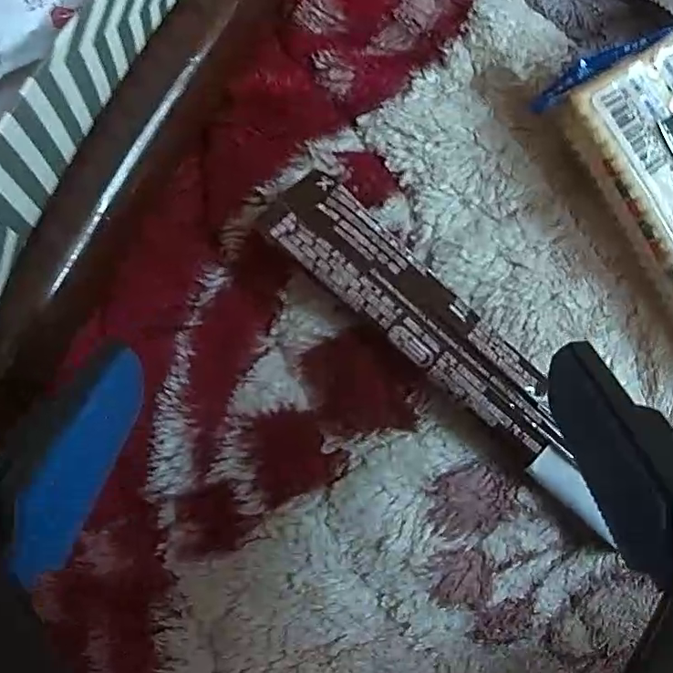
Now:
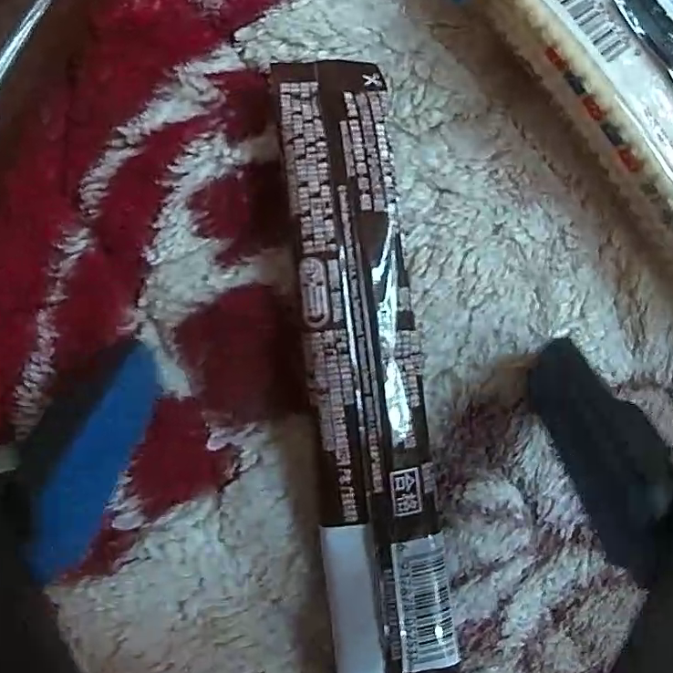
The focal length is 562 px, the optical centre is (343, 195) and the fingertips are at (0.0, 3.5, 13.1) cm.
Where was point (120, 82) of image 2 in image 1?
[255, 147]
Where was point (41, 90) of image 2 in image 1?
[182, 144]
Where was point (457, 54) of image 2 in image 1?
[531, 153]
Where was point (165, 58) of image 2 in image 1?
[297, 132]
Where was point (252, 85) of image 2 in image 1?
[371, 165]
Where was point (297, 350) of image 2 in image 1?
[400, 379]
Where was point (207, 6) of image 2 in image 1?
[333, 91]
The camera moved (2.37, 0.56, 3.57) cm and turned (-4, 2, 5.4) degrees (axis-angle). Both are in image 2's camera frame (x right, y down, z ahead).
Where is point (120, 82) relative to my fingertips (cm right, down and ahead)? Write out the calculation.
In image 1: (255, 147)
Lens distortion: too large to triangulate
Estimated depth ~ 13.8 cm
Right of the camera ~ -5.9 cm
Down from the camera ~ -3.0 cm
Offset = (right, down, depth) - fingertips = (-5.9, -3.0, 13.8) - (0.0, 3.5, 13.1) = (-5.9, -6.5, 0.7) cm
Between the fingers? no
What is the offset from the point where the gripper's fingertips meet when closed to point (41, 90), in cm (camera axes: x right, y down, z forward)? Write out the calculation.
In image 1: (182, 144)
Lens distortion: too large to triangulate
Estimated depth ~ 13.7 cm
Right of the camera ~ -8.3 cm
Down from the camera ~ -2.9 cm
Offset = (right, down, depth) - fingertips = (-8.3, -2.9, 13.7) - (0.0, 3.5, 13.1) = (-8.3, -6.4, 0.6) cm
Between the fingers? no
